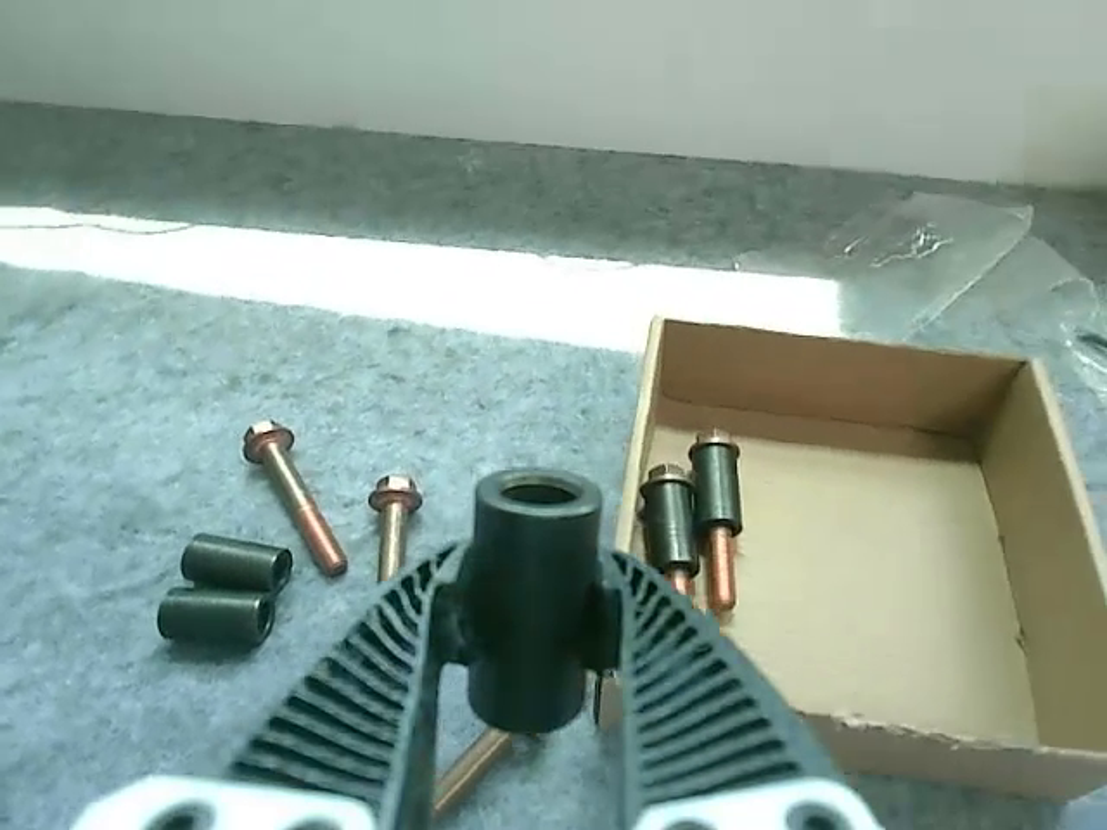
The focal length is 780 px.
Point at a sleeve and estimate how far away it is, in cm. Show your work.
Location: (531, 599)
Edge pixels: (529, 469), (529, 732)
Size in pixels = 732 - 469 = 263 px
Physical size: about 4.0 cm
Distance = focal length * physical size / size in pixels = 780 * 4.0 / 263 = 11.9 cm
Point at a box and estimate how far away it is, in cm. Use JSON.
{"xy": [813, 377], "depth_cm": 32.7}
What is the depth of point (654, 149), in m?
0.48
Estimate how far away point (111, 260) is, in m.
0.41
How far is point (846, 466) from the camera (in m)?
0.33
